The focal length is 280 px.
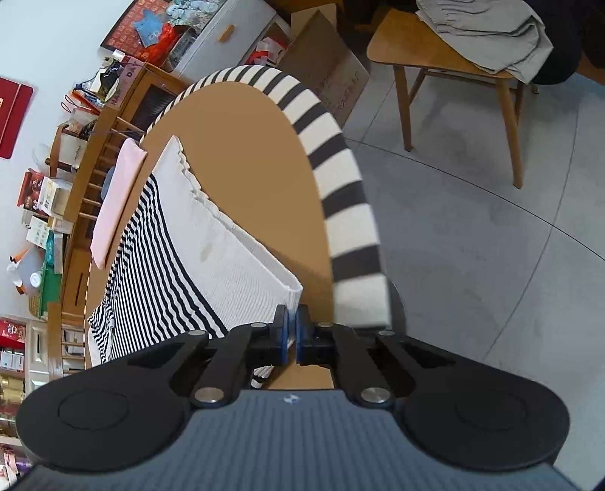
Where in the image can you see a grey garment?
(487, 34)

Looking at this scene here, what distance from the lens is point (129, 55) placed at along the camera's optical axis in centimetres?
70.8

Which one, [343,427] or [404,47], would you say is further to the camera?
[404,47]

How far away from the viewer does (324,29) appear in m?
0.803

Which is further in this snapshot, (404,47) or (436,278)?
(436,278)

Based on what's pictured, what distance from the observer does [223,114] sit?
315mm

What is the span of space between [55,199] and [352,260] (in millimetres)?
1161

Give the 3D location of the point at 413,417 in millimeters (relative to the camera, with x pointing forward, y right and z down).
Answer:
(48, 25, 35)

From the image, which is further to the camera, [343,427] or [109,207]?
[109,207]

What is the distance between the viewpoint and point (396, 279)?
869mm

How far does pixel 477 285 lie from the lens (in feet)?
2.284

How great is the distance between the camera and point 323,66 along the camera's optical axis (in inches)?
35.15

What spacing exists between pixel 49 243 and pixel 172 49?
3.138 feet

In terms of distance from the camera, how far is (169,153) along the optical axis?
15.56 inches

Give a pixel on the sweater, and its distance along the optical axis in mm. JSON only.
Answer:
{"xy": [212, 246], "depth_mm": 256}

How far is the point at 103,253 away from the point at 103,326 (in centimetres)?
17.3

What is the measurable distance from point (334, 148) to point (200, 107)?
0.290 m

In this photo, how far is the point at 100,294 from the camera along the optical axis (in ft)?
1.804

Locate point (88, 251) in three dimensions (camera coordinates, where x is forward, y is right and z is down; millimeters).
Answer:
(982, -874, -4)
